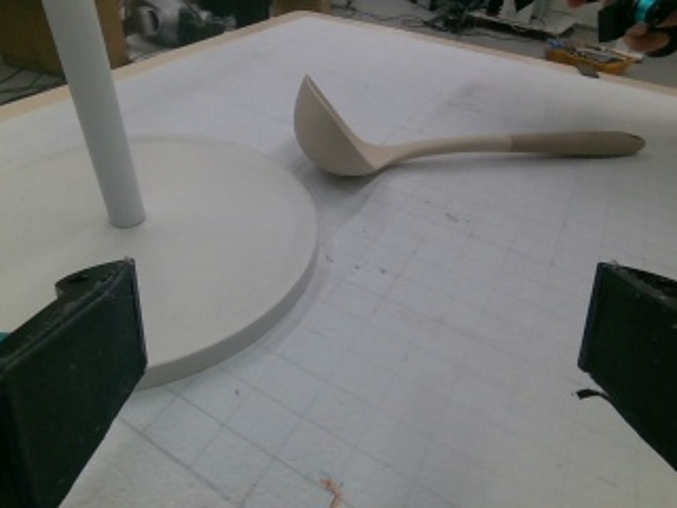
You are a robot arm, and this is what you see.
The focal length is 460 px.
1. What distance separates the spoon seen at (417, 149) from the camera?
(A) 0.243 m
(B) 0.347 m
B
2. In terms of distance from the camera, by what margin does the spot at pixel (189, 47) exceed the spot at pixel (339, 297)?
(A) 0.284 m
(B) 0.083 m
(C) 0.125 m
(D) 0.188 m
A
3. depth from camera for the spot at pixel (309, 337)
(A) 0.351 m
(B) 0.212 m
B
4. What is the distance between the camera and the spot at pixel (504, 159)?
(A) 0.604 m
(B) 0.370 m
B
